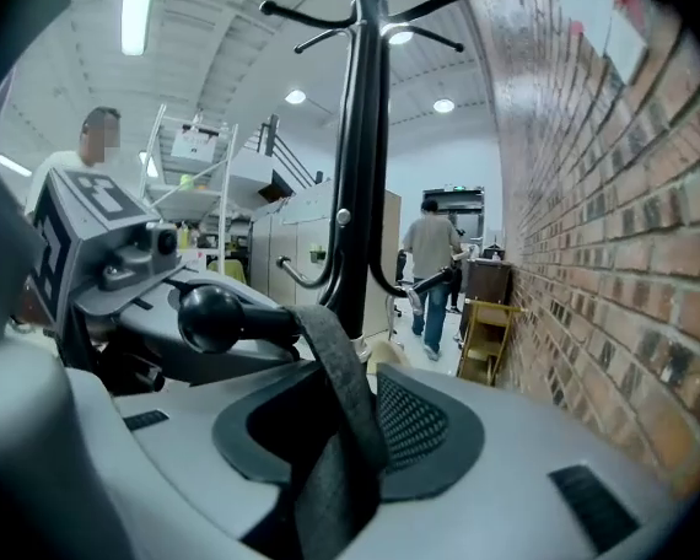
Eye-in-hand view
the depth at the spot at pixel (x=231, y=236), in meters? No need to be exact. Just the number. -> 3.57
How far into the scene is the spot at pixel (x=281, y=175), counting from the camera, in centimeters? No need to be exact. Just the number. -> 345
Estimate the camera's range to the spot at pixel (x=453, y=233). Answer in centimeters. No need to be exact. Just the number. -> 187
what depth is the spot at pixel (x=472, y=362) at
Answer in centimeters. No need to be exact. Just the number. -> 147
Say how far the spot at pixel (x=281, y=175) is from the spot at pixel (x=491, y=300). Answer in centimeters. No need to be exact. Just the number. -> 417
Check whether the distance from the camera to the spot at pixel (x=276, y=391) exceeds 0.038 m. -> Yes.
